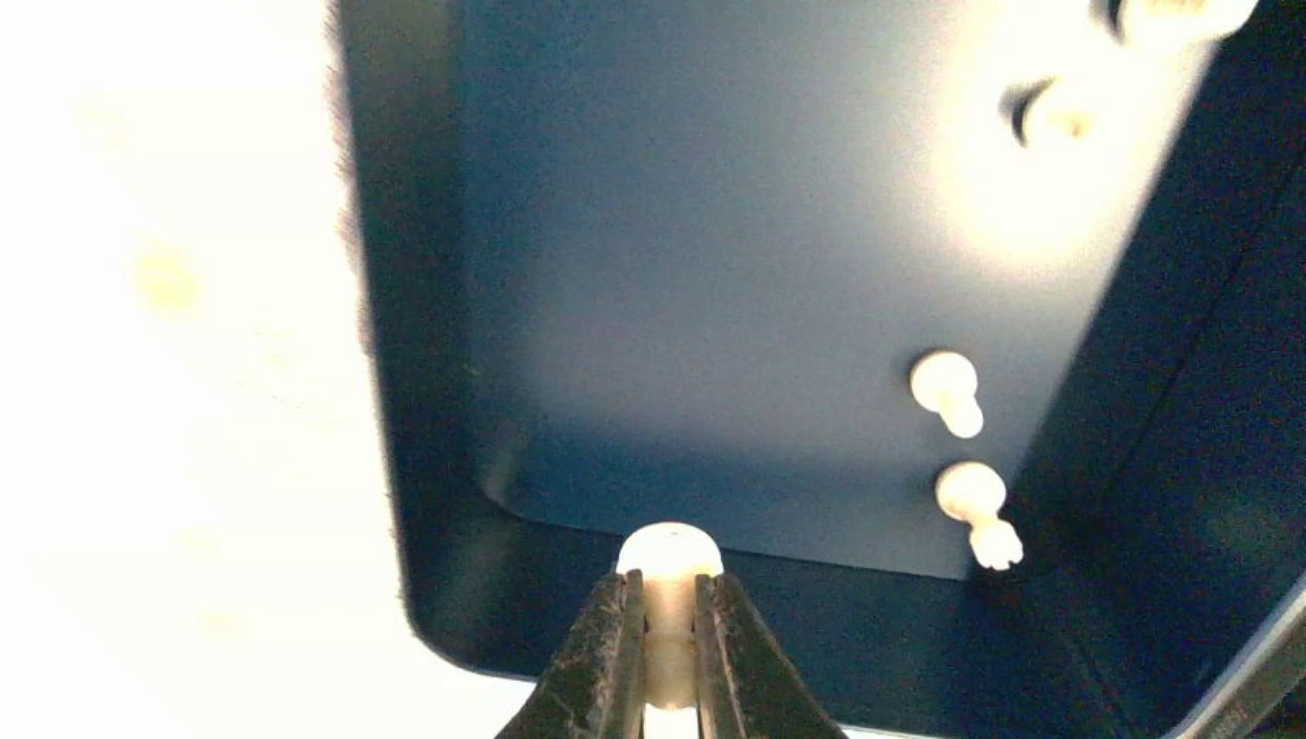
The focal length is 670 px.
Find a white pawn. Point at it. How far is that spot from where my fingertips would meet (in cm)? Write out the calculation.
Where the fingertips would meet: pixel (668, 608), depth ≈ 9.5 cm
White pawn: pixel (967, 485), depth ≈ 18.5 cm
Ahead = object depth − fingertip depth = 18.5 − 9.5 = 9.0 cm
Right of the fingertips ≈ 8.5 cm
Down from the fingertips ≈ -0.1 cm
Distance = √(ahead² + right² + down²) = √(9.0² + 8.5² + (-0.1)²) = 12.4 cm
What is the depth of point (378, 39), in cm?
11.2
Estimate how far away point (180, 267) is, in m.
0.183
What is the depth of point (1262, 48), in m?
0.135
